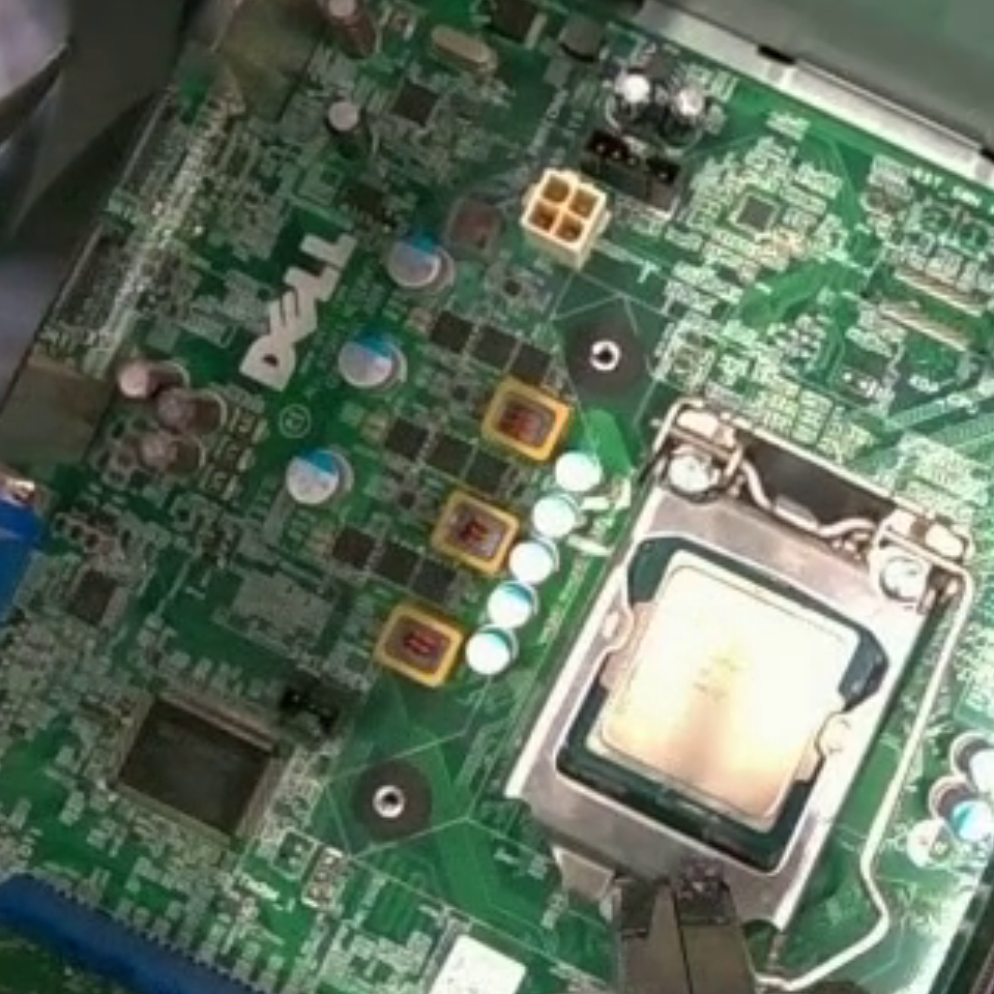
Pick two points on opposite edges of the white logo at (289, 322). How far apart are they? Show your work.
Actual size ≈ 2.4 cm
Edge pixels: (261, 381), (327, 244)
Size in the image = √((327 − 261)² + (381 − 244)²) = 152 px
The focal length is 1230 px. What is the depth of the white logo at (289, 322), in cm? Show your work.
Distance = focal length × actual size / size in the image = 1230 × 2.4 / 152 = 19.4 cm
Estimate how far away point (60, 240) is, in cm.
14.0
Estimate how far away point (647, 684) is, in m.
0.18
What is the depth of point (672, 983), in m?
0.13
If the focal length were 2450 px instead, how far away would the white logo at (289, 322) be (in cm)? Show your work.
Distance = focal length × actual size / size in the image = 2450 × 2.4 / 152 = 38.7 cm
